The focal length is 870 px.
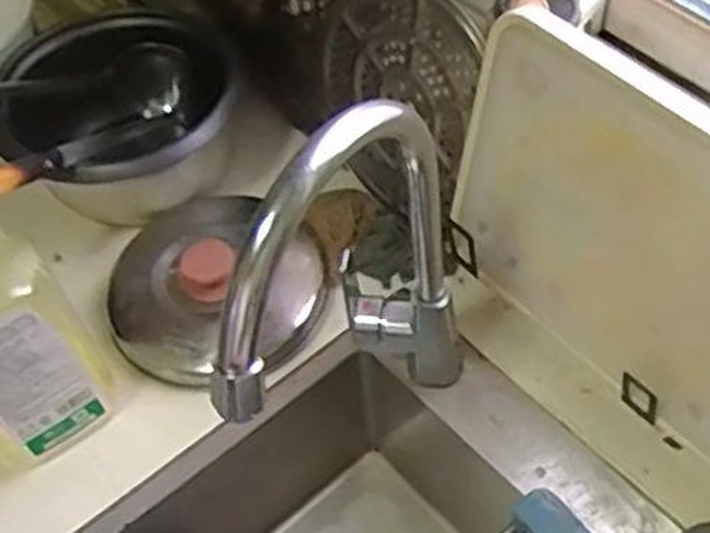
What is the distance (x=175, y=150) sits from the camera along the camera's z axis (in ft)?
2.883

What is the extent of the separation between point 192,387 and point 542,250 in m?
0.360

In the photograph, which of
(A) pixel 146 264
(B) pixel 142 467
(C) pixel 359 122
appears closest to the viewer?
(C) pixel 359 122

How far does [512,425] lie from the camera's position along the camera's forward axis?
0.812m

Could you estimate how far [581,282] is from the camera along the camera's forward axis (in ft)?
2.406

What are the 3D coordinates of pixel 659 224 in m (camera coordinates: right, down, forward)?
(0.234, -0.032, 0.649)

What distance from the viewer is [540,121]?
69.9 centimetres

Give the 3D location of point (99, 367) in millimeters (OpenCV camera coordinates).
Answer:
(-238, 98, 859)

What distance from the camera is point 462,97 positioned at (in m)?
0.782

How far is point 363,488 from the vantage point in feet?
3.235

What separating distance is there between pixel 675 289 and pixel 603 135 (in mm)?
132

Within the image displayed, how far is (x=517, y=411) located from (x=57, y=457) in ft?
1.391

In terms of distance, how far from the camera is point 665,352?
27.21 inches

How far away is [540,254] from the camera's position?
762 mm

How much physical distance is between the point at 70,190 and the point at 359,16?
33.6 cm

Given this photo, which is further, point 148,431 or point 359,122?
point 148,431

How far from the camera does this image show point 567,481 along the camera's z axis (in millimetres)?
763

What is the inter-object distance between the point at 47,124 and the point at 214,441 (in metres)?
0.428

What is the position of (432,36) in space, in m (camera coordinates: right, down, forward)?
(0.073, -0.206, 0.792)

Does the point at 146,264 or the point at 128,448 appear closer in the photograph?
the point at 128,448

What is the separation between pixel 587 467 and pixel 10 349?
493 millimetres

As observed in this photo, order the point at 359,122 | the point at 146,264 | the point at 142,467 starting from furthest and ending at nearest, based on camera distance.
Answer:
the point at 146,264 > the point at 142,467 > the point at 359,122
